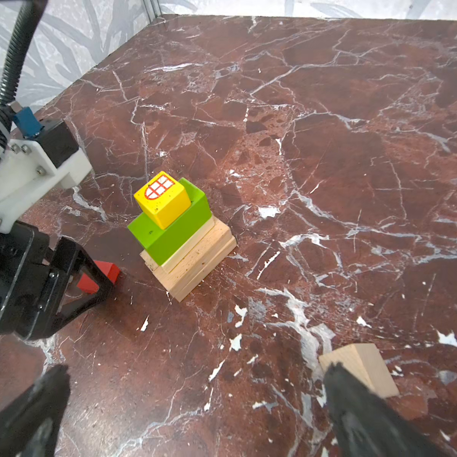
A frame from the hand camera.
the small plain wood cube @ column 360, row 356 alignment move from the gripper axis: right: 10.8 cm and down: 5.4 cm
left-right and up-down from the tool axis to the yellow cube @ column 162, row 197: left: 2.1 cm and up: 2.5 cm
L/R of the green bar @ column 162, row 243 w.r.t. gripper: left
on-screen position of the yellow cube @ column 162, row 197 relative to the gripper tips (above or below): above
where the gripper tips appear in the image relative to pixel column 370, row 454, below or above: above
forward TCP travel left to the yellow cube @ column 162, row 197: 11.1 cm
